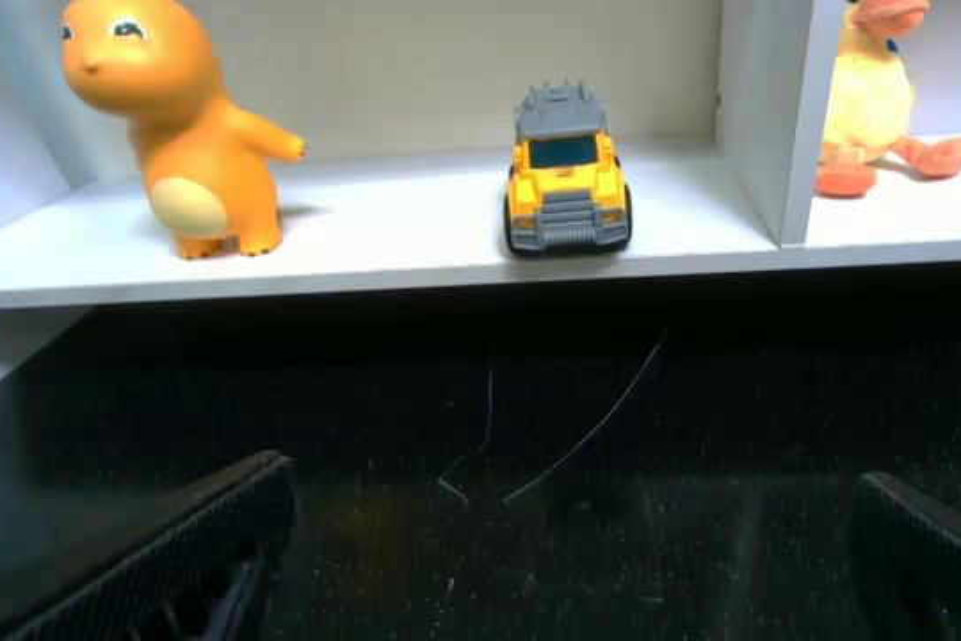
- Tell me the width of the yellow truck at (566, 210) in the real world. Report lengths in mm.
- About 53 mm.
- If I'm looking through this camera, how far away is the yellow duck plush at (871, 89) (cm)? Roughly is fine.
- Close to 32 cm.
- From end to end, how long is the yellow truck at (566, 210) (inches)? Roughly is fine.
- Probably 3 in.
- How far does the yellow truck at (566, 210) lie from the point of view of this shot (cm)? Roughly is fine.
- It's about 27 cm away.
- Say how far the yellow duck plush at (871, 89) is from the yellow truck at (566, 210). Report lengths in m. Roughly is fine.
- ~0.20 m
